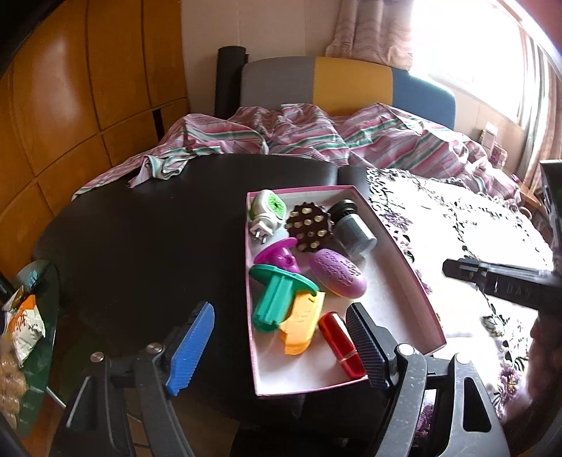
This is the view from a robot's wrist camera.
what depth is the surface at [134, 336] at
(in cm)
20.6
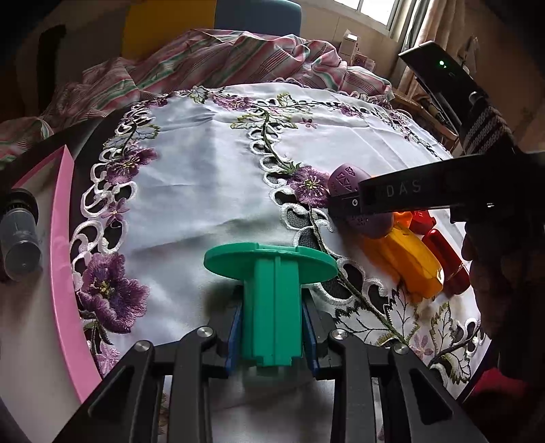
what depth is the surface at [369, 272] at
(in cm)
14.9
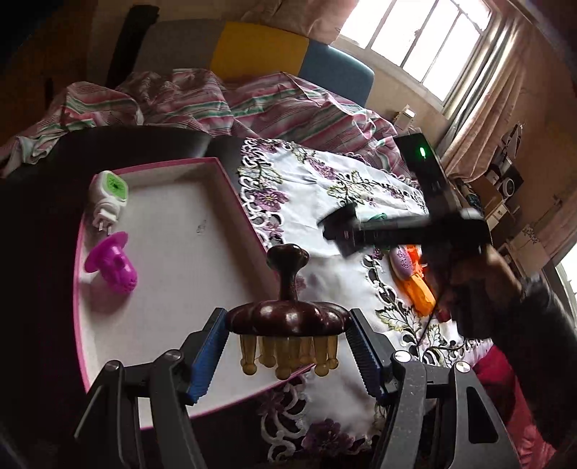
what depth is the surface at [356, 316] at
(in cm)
9.9
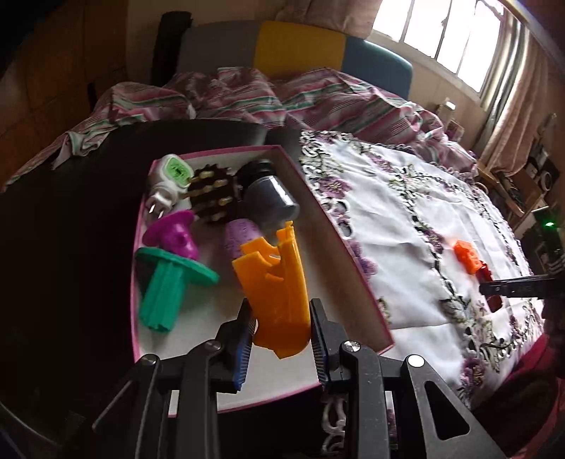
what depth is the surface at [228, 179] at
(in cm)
20.1
